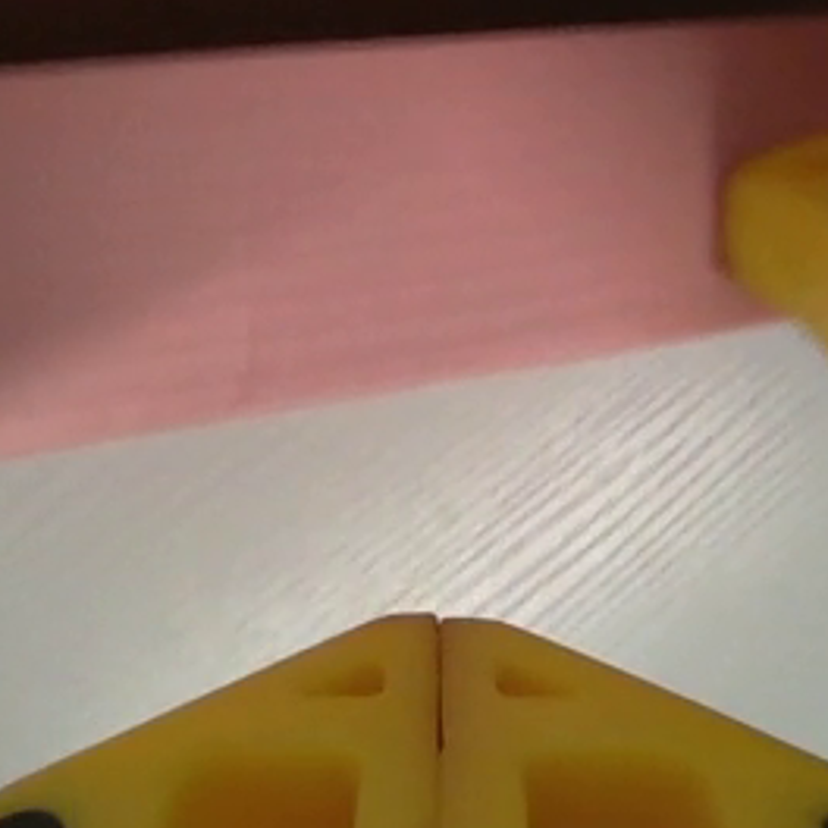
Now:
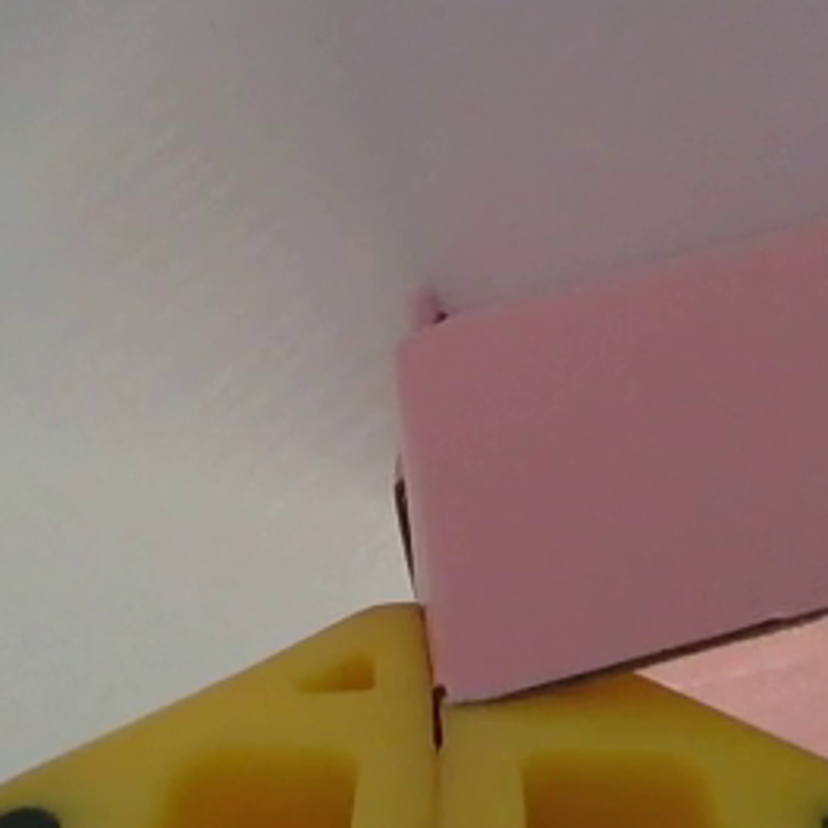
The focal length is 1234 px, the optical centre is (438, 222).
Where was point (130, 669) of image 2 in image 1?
[119, 608]
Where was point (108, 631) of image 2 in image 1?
[104, 571]
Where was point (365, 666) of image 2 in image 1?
on the gripper
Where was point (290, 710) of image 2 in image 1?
on the gripper
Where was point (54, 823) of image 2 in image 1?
on the gripper
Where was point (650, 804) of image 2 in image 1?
on the gripper
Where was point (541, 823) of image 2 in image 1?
on the gripper
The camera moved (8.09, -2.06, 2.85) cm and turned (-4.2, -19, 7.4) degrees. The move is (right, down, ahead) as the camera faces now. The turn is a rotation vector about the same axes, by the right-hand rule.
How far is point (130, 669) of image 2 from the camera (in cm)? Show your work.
Same point in image 1: (119, 608)
Lens distortion: small
With the camera's turn undone = (119, 608) rotated by (4.2, 19, -7.4) degrees = (581, 513)
Shift in x = 581 - 130 = 451 px
Pixels from centre = 581 - 438 = 143 px
Depth = (focal length × move right - pixels from centre × move ahead) / shift = (1234 × 8.09 - 143 × 2.85) / 451 = (9983.06 - 407.55) / 451 = 9575.51 / 451 = 21.2 cm
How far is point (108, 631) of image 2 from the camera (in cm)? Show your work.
Same point in image 1: (104, 571)
Lens distortion: small
With the camera's turn undone = (104, 571) rotated by (4.2, 19, -7.4) degrees = (562, 479)
Shift in x = 562 - 108 = 454 px
Pixels from centre = 562 - 438 = 124 px
Depth = (focal length × move right - pixels from centre × move ahead) / shift = (1234 × 8.09 - 124 × 2.85) / 454 = (9983.06 - 353.4) / 454 = 9629.66 / 454 = 21.2 cm
